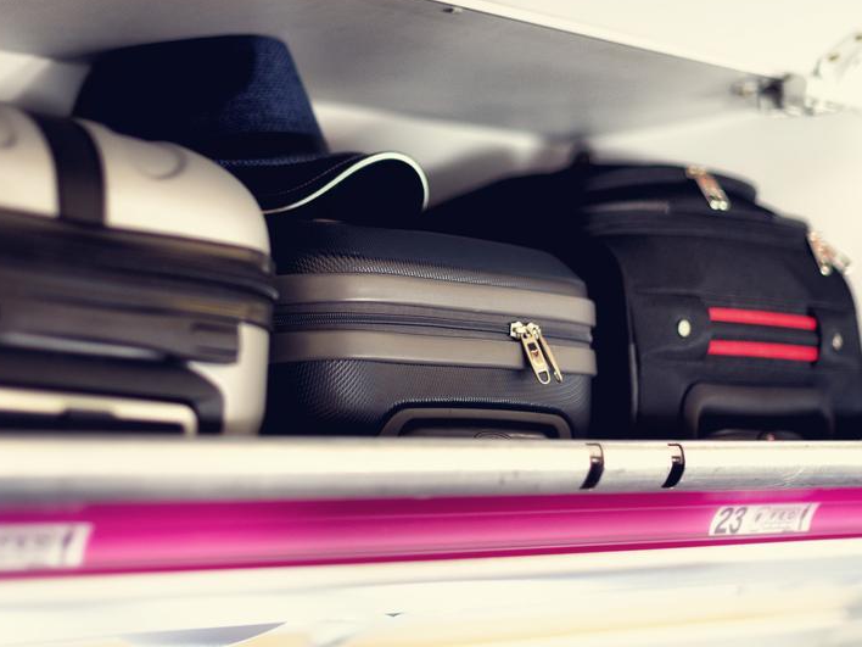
Guess how far the red stripe on bag at [763, 350] is from the lens. Report lengths in m. Format: JSON
Answer: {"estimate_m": 2.17}
The red stripe on bag at [763, 350] from the luggage handle at [473, 422], distance? Report lengths in m. Format: JSON
Answer: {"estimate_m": 0.47}
The black suitcase at [425, 335] and the white suitcase at [111, 282]: which of them is farther from the lens? Format: JSON
Answer: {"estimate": "black suitcase"}
